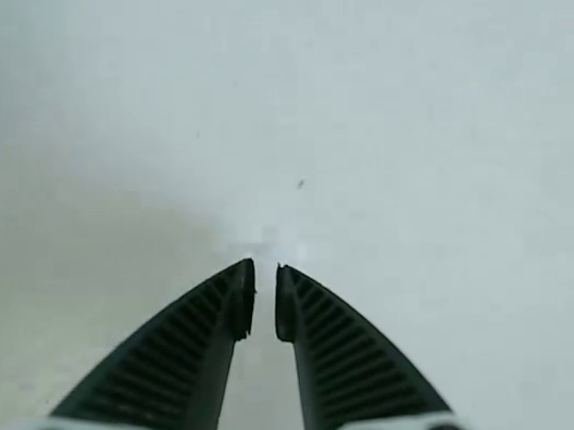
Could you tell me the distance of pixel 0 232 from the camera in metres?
0.158

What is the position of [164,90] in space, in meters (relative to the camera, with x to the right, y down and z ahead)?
(-0.036, -0.037, 0.147)

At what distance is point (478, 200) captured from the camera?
158 mm

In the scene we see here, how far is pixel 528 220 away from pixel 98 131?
139 millimetres

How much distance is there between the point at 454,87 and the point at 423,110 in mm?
12

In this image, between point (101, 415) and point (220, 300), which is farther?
point (220, 300)

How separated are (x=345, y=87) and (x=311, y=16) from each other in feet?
0.072

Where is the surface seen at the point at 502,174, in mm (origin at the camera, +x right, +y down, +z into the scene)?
(69, -13, 157)

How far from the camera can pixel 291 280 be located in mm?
127

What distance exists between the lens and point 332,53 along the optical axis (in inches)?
5.71

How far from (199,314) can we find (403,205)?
7.8 cm

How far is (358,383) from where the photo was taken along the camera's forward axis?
0.307ft

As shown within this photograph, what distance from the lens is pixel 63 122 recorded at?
0.491 ft

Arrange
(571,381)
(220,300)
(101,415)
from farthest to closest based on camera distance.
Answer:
1. (571,381)
2. (220,300)
3. (101,415)

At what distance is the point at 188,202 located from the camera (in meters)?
0.156

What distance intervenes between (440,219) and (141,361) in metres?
0.105

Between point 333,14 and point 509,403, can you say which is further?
point 509,403

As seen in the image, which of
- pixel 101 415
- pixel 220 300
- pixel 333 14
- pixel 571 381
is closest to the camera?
pixel 101 415

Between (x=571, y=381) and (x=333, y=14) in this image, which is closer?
(x=333, y=14)

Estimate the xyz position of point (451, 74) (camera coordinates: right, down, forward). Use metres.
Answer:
(0.050, -0.042, 0.149)

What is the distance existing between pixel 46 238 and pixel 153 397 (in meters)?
0.095

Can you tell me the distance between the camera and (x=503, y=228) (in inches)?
6.29

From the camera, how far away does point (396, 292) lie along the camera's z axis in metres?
0.164
